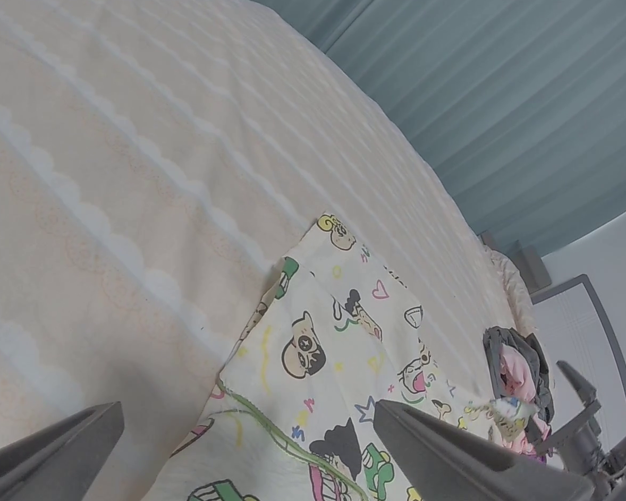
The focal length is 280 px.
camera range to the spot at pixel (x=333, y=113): 55.8 cm
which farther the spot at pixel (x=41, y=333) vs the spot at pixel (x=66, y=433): the spot at pixel (x=41, y=333)
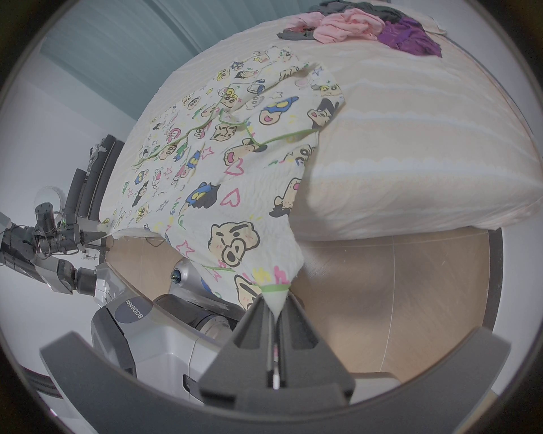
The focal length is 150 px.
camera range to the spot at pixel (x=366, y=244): 47.4 cm
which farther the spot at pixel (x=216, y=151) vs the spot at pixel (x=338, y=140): the spot at pixel (x=216, y=151)
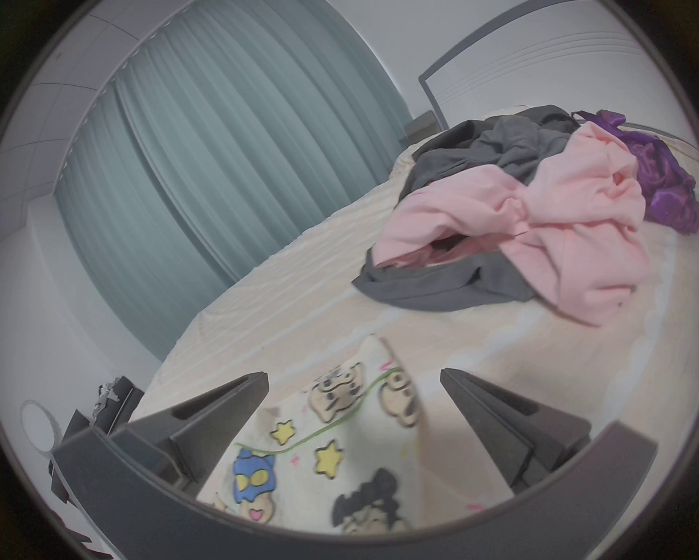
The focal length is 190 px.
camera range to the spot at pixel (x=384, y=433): 8.1 cm
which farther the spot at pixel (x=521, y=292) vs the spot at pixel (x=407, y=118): the spot at pixel (x=407, y=118)
